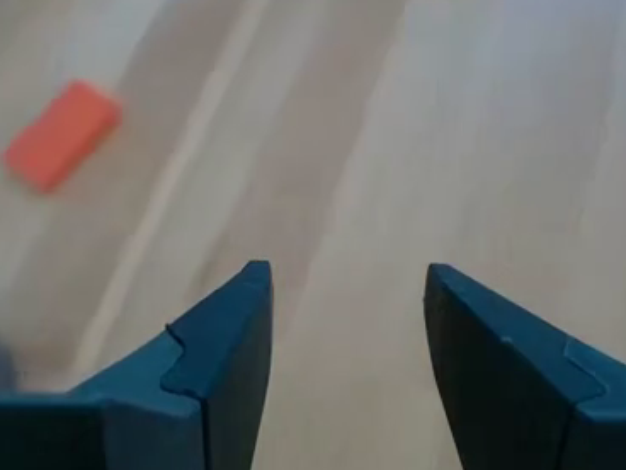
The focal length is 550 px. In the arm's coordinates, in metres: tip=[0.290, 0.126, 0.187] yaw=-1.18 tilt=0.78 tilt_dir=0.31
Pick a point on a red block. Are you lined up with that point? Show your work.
Red block: pixel (62, 135)
Spot straight below the gripper: (294, 382)
Error right in the image: about -0.126 m
Error up in the image: about 0.123 m
Image right, in the arm's axes = (cos(yaw), sin(yaw)) = (cos(-1.18), sin(-1.18)) = (0.381, -0.925)
Image up, in the arm's axes = (-sin(yaw), cos(yaw)) = (0.925, 0.381)
Move = error right * image right + error up * image up = -0.126 * (0.381, -0.925) + 0.123 * (0.925, 0.381) = (0.066, 0.163) m
Target = tip + move = (0.290, 0.126) + (0.066, 0.163) = (0.356, 0.289) m
Distance to move = sqrt(0.066^2 + 0.163^2) = 0.176 m
Lined up (within 0.02 m)? 0.176 >= 0.02, so no
